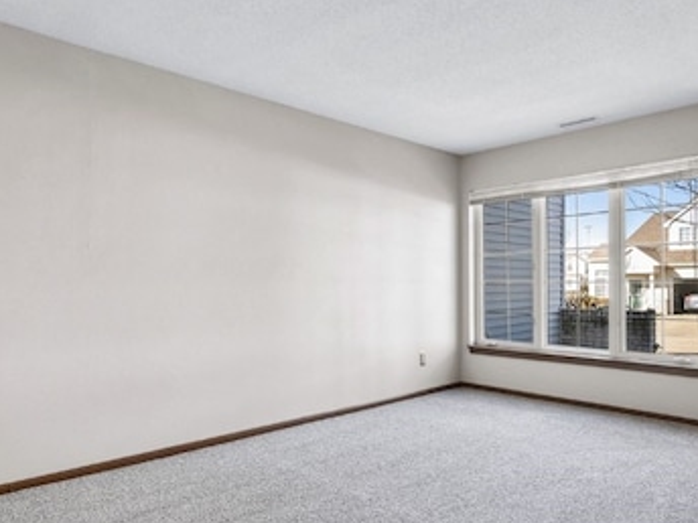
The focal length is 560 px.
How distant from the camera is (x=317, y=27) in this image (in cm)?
309

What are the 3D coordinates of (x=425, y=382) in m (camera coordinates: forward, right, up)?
(5.40, 0.75, -1.18)

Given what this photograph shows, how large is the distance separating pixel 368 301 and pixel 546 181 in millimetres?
1981

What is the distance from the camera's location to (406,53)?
339 cm

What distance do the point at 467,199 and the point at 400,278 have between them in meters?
1.26

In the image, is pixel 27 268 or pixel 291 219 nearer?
pixel 27 268

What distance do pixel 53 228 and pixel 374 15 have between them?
2.10 metres

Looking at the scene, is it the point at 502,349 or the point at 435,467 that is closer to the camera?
the point at 435,467

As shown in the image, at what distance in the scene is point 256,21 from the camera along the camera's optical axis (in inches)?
119

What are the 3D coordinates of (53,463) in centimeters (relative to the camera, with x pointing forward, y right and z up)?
(320, -163, -113)

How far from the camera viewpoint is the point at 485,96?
13.3ft

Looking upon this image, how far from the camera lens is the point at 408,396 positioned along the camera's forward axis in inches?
205

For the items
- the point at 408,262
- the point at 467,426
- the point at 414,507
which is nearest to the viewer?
the point at 414,507

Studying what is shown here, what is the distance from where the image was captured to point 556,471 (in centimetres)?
315

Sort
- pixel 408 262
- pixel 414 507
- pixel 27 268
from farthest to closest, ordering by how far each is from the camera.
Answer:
pixel 408 262, pixel 27 268, pixel 414 507

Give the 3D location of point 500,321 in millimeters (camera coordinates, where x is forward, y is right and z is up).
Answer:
(5630, 1551, -615)

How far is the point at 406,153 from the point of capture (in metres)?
5.36

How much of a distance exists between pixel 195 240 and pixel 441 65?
6.41 feet

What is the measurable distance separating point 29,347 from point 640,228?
4.47 m

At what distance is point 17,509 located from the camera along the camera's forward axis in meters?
2.79

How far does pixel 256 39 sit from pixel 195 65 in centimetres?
61

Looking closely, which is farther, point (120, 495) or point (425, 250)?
point (425, 250)

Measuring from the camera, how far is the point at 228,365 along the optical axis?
3975 mm
